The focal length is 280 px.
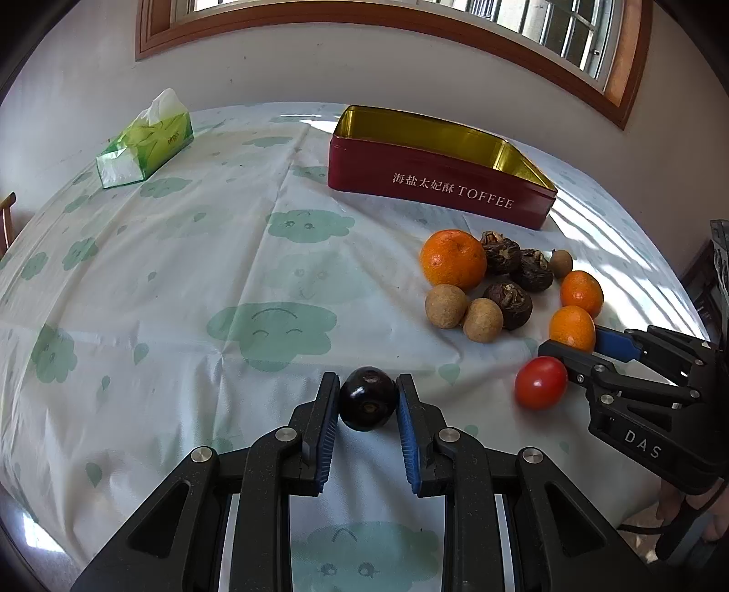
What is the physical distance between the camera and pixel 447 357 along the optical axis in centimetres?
14.6

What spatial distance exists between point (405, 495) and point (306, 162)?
309 mm

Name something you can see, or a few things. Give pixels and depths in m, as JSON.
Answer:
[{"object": "tablecloth", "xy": [182, 273], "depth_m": 0.158}]

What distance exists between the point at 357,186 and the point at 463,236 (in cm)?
12.1

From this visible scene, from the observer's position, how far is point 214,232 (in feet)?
0.610

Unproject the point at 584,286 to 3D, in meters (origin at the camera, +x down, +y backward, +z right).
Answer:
(-0.017, -0.166, 0.166)

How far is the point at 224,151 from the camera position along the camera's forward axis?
11.34 inches

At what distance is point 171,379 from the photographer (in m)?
0.115

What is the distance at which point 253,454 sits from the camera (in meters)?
0.063

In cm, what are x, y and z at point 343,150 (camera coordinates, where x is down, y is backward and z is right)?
(-13.3, -21.1, -2.0)

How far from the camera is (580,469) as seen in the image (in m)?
0.107

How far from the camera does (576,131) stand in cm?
56.0

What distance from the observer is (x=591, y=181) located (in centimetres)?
53.0

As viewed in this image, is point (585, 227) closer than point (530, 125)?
Yes

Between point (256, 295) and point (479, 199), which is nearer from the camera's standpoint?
point (256, 295)

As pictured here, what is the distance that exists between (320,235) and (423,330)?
0.100 meters

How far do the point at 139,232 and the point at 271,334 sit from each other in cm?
17.4
